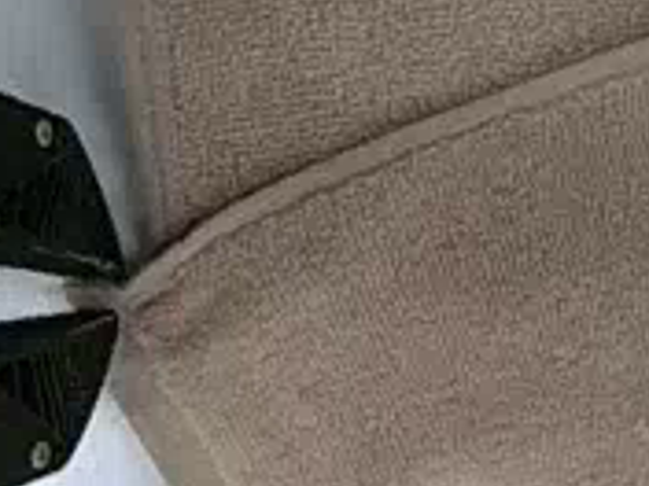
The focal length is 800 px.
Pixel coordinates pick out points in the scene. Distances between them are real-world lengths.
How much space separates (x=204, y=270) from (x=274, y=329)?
2.5 centimetres

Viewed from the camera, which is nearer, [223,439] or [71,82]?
[71,82]

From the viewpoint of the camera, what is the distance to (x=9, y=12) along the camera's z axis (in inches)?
7.25

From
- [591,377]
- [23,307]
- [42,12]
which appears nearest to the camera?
[42,12]

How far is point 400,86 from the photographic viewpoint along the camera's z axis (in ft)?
0.642

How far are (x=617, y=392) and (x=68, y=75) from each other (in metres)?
0.180

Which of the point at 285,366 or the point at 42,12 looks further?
the point at 285,366

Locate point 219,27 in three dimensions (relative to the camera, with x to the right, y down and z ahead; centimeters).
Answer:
(-2.3, -4.7, 18.2)

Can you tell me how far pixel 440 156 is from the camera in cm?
20.5

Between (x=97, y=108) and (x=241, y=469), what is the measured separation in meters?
0.110

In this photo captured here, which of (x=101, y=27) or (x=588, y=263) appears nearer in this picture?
(x=101, y=27)

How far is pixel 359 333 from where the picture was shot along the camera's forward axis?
22.0cm

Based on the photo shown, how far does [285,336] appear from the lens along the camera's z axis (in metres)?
0.216

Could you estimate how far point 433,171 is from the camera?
207 mm

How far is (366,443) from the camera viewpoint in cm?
23.7

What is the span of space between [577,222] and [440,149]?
0.047 meters

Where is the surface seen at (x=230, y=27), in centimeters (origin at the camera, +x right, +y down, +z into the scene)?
(-2.0, -4.8, 18.2)

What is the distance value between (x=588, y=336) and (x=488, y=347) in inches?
1.22

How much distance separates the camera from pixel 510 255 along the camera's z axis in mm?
220

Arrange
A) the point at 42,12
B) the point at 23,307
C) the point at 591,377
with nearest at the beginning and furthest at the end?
the point at 42,12
the point at 23,307
the point at 591,377

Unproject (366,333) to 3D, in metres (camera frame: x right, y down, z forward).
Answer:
(0.012, 0.025, 0.221)

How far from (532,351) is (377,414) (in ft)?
0.162

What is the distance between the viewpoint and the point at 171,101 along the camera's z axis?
0.188 metres
